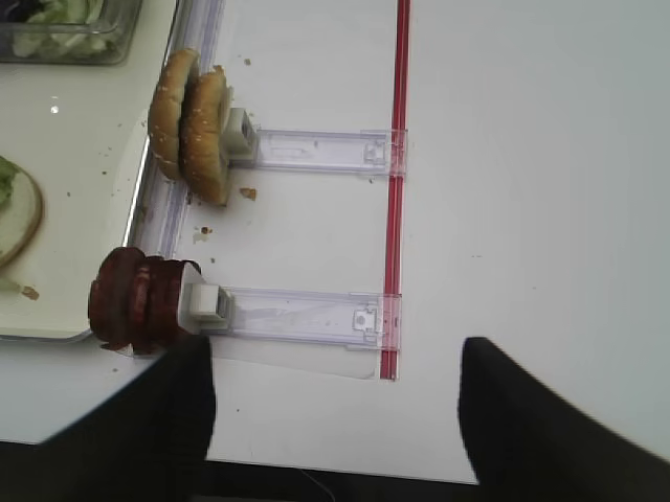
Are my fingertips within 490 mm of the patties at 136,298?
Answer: yes
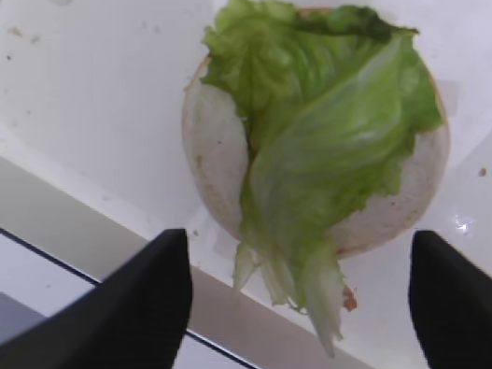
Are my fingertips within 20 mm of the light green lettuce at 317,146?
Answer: no
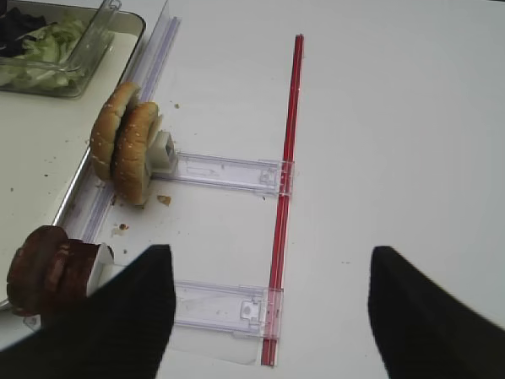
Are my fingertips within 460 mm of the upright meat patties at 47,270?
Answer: yes
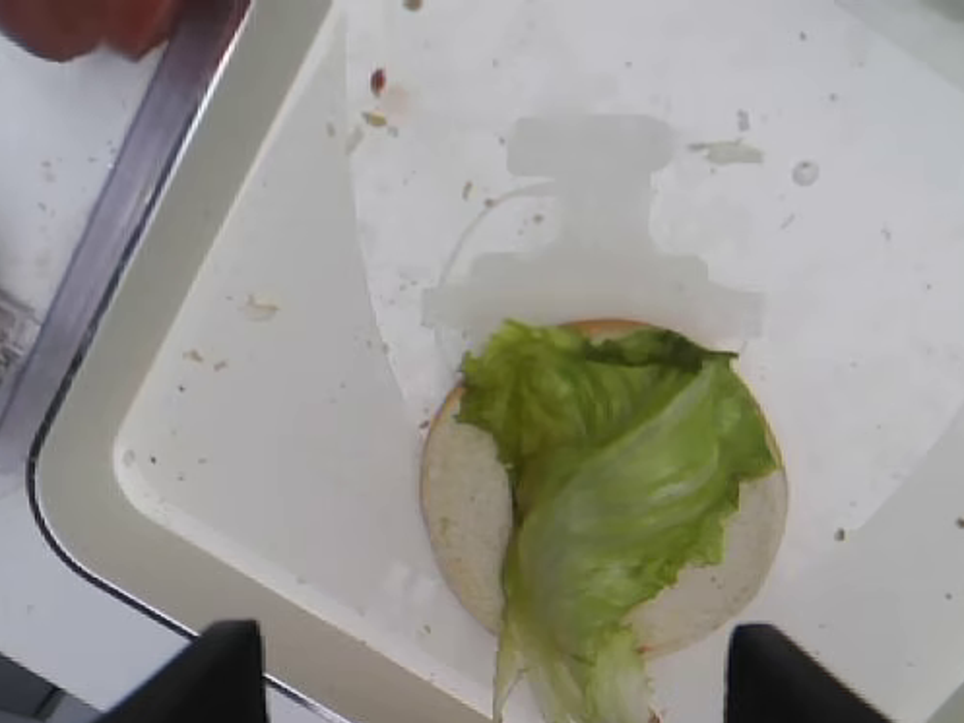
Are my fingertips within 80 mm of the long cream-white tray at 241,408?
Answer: no
